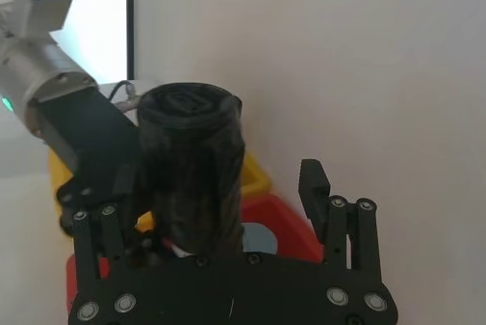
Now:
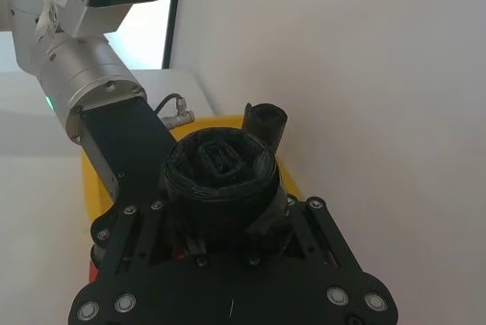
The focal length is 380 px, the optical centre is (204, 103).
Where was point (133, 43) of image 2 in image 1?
[94, 60]
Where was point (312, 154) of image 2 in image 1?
[271, 135]
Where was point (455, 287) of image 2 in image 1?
[403, 227]
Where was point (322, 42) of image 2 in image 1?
[265, 29]
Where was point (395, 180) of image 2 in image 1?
[343, 143]
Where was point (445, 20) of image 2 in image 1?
out of view
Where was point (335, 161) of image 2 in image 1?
[292, 137]
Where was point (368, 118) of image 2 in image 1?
[313, 90]
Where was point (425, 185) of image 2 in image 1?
[367, 141]
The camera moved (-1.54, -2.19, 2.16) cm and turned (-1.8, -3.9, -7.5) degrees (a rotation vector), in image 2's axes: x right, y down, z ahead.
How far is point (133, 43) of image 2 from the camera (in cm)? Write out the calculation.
In image 1: (94, 60)
Lens distortion: small
Without the rotation = (94, 60) rotated by (1.8, 3.9, 7.5) degrees = (128, 37)
Shift in y = 37 - 43 = -6 px, too small to triangulate
Depth ≈ 101.0 cm
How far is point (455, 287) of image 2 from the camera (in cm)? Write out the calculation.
In image 1: (403, 227)
Lens distortion: small
Without the rotation = (403, 227) rotated by (1.8, 3.9, 7.5) degrees = (417, 245)
Shift in y = 245 - 287 = -42 px
Pixels from centre = 245 - 103 = 142 px
Depth = (focal length · move down - pixels from centre · move ahead) / shift = (380 · (-2.19) - 142 · 2.16) / (-42) = (-832.2 - 306.72) / (-42) = -1138.92 / (-42) = 27.1 cm
